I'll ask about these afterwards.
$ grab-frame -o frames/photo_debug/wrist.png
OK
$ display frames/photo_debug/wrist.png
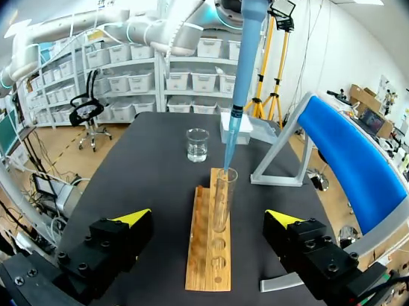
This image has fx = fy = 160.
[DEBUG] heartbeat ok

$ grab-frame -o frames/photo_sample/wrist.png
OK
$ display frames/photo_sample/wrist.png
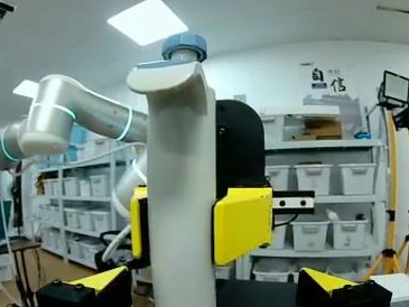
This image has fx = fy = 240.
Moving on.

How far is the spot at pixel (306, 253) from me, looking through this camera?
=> 5.1 feet
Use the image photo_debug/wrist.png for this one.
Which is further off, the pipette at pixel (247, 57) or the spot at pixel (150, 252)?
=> The spot at pixel (150, 252)
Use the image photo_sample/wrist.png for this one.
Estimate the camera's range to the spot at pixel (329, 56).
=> 7.1 feet
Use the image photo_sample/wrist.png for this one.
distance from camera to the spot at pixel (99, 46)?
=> 7.9 feet
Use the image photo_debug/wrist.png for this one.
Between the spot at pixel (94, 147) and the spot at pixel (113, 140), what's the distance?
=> 0.9 feet
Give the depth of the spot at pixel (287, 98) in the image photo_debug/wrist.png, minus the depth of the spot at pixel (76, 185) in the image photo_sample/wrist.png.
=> -1.8 feet
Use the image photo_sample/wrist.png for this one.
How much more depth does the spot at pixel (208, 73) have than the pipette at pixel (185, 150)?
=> 8.7 feet
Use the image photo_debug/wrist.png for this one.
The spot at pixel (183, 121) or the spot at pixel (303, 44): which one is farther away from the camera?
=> The spot at pixel (303, 44)
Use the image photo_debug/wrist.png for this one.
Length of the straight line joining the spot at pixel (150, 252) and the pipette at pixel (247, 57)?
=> 1.1 feet
